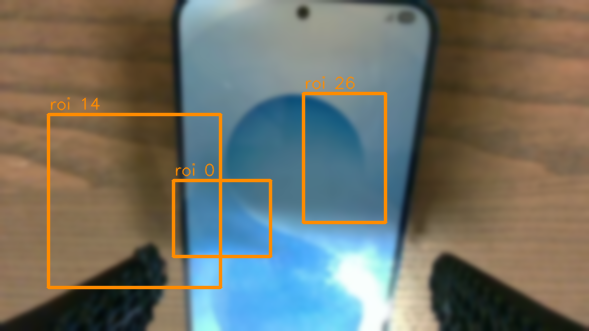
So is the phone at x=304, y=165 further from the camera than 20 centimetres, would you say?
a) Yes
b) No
b) No
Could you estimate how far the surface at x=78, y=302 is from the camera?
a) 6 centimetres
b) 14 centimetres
a) 6 centimetres
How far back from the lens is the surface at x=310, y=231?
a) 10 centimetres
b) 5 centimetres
a) 10 centimetres
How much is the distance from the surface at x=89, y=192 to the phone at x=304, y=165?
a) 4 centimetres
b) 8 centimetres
b) 8 centimetres
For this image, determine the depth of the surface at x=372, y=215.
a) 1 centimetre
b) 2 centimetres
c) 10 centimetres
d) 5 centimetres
c) 10 centimetres
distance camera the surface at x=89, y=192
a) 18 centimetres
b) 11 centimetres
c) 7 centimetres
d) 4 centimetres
b) 11 centimetres
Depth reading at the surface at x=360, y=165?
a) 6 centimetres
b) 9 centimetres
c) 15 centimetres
b) 9 centimetres
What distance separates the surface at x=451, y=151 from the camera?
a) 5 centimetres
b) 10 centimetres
b) 10 centimetres
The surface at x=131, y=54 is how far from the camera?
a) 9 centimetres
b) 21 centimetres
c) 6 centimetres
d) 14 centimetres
a) 9 centimetres
